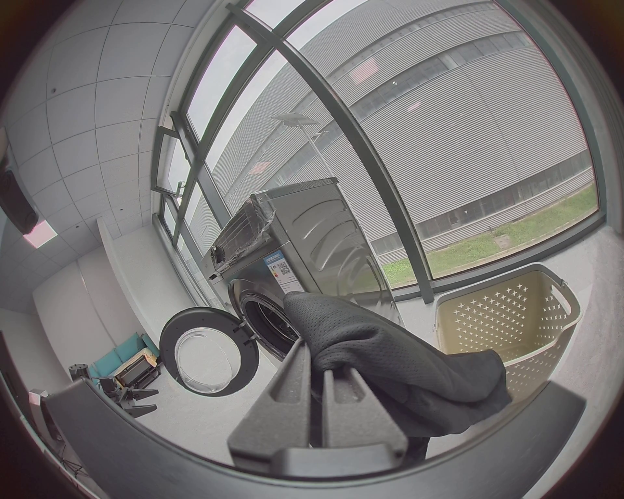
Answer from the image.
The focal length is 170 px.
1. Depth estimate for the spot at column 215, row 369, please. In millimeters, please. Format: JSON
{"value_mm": 576}
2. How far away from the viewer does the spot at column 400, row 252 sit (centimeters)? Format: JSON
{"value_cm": 94.0}
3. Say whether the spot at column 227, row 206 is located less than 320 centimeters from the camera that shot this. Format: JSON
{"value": true}
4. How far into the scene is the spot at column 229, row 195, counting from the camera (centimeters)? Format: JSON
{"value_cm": 159.8}
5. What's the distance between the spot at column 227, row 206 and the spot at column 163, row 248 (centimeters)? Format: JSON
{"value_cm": 311.9}
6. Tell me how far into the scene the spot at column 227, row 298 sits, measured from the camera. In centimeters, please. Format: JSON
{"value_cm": 65.7}
